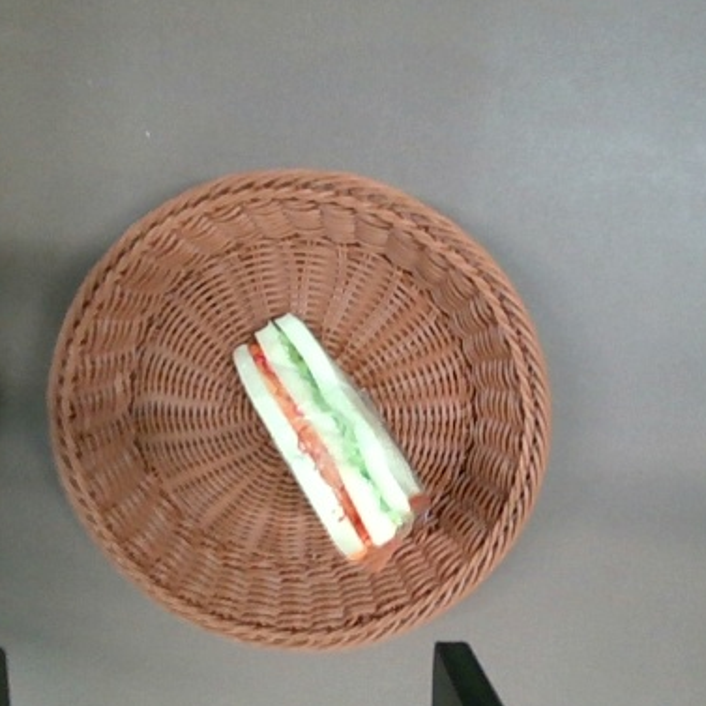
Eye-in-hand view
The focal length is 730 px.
**Question:** If the basket at <176, 482> swapped spots with whatever lies at the centre of the frame, would the centre item head right or left?
**Answer:** Left.

**Question:** To get the basket at <176, 482> out of the picture by the shortest sideways route, do I slide it left or right?
**Answer:** Left.

